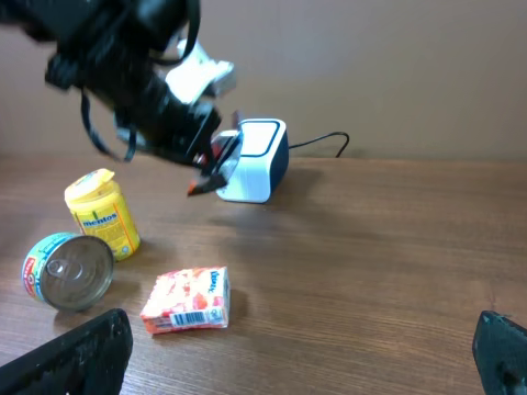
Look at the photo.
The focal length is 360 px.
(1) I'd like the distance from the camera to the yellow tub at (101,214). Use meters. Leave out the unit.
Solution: 0.385
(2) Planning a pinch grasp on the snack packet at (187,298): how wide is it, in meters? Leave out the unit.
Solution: 0.073
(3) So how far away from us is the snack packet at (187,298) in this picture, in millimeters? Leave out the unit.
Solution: 313
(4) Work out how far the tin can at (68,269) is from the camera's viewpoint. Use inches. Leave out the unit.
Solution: 13.3
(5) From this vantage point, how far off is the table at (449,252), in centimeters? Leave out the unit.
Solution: 38.2
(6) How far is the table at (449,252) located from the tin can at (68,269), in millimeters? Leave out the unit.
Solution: 384
